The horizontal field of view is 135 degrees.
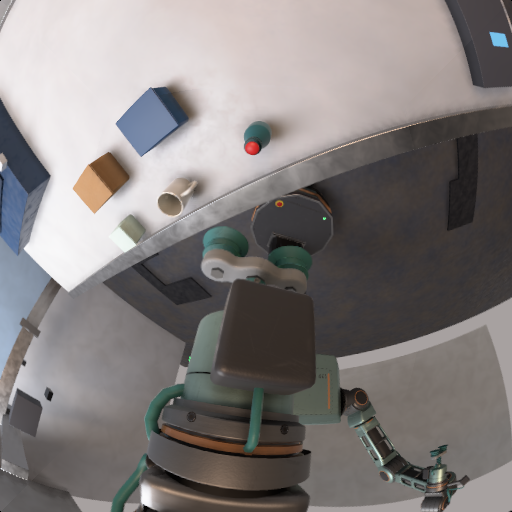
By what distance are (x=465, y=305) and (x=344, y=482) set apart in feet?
13.329

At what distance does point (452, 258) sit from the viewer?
5.580 ft

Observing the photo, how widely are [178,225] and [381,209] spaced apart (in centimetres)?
150.0

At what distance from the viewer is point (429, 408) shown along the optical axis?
2.583m

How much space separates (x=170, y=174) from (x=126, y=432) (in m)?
3.656

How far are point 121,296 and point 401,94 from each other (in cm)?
373.2

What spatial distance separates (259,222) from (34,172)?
129.2cm

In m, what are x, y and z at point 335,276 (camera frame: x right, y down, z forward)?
(0.798, 0.206, 2.079)

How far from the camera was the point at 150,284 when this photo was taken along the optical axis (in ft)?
8.385

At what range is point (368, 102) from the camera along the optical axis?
0.375m

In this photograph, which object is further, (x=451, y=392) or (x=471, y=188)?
(x=451, y=392)

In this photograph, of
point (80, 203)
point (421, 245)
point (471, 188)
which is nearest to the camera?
point (80, 203)

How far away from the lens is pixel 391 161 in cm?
120.4

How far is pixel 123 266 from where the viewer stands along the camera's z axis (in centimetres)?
88.4

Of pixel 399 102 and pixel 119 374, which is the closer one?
pixel 399 102

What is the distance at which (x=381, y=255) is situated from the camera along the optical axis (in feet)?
5.949

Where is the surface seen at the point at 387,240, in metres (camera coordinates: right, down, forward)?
(1.165, -0.137, 1.683)

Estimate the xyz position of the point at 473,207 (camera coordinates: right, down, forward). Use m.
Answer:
(1.950, -0.435, 1.215)

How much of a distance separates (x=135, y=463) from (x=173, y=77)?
4.251m

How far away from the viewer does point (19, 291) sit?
149.6 cm

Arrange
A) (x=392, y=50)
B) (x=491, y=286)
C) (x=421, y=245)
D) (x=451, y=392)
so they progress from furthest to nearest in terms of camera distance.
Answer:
(x=451, y=392)
(x=491, y=286)
(x=421, y=245)
(x=392, y=50)

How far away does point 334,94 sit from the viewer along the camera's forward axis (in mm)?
379

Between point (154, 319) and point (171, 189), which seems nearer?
point (171, 189)
